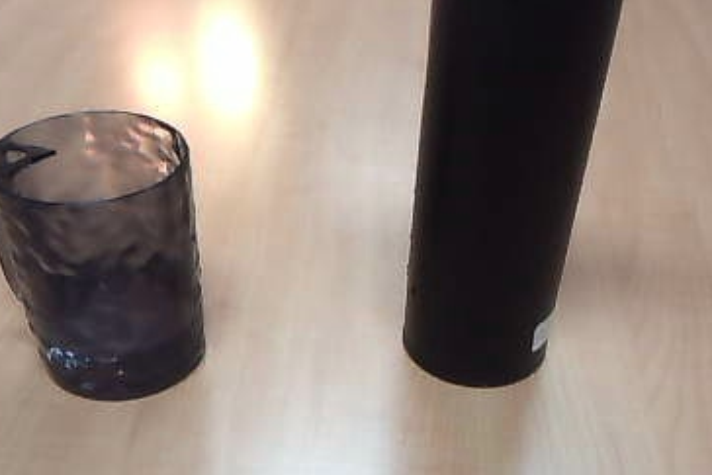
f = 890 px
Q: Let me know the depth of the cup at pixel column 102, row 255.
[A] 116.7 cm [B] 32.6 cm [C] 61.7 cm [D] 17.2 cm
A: B
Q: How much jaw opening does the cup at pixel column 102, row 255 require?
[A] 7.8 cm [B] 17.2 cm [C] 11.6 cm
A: A
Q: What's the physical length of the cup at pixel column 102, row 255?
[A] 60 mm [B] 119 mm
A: B
